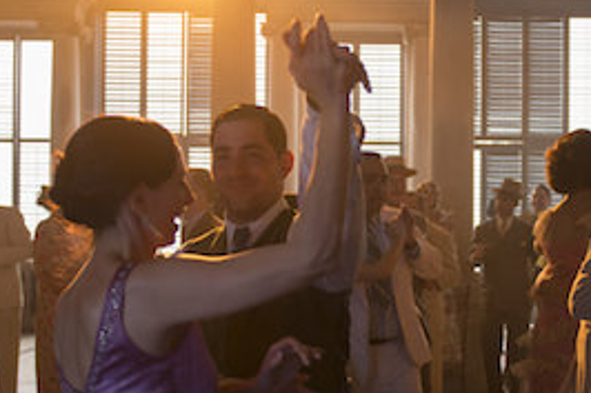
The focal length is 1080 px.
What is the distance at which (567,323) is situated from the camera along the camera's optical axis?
4118 mm

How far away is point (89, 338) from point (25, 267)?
13.3 m

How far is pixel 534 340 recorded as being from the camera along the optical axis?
4291mm

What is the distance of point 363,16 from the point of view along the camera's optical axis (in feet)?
51.5

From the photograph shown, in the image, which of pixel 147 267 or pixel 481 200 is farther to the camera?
pixel 481 200

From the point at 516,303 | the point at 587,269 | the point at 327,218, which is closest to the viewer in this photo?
the point at 327,218

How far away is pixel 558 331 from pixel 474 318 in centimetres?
475

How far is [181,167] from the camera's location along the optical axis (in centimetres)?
189

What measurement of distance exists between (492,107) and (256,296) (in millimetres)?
14979

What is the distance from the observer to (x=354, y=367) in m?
4.22

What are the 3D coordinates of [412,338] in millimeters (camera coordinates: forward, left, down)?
(4647, -507, 619)

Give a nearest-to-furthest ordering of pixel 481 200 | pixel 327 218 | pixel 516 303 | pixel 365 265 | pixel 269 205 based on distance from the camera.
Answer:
pixel 327 218 < pixel 269 205 < pixel 365 265 < pixel 516 303 < pixel 481 200

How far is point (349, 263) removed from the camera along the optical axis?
1.96m

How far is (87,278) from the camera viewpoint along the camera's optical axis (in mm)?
1788

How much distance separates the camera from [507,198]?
28.1 feet

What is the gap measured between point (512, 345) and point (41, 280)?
3062mm

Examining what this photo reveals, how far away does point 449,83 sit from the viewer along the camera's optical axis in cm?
920

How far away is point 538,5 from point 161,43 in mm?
5641

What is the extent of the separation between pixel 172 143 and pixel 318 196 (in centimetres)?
33

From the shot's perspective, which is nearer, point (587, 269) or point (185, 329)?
point (185, 329)

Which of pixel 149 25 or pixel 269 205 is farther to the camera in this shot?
pixel 149 25

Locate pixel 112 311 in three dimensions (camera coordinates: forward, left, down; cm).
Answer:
(171, 28, 18)

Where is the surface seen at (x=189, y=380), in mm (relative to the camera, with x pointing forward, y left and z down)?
(1768, 169, 300)
